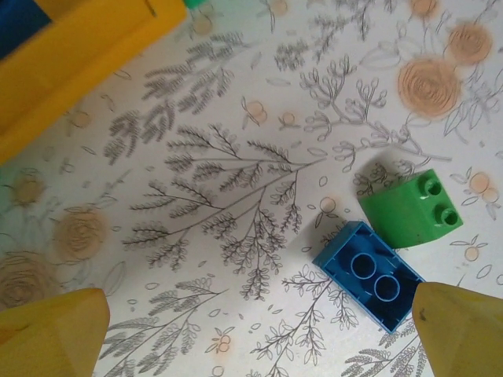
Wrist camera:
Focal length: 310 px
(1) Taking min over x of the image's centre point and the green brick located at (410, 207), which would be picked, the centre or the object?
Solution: The centre
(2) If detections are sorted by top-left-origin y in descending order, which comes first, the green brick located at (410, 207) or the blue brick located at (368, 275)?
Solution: The blue brick
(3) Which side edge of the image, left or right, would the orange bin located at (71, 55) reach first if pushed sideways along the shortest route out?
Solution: Left
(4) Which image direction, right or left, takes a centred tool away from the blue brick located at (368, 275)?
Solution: Left
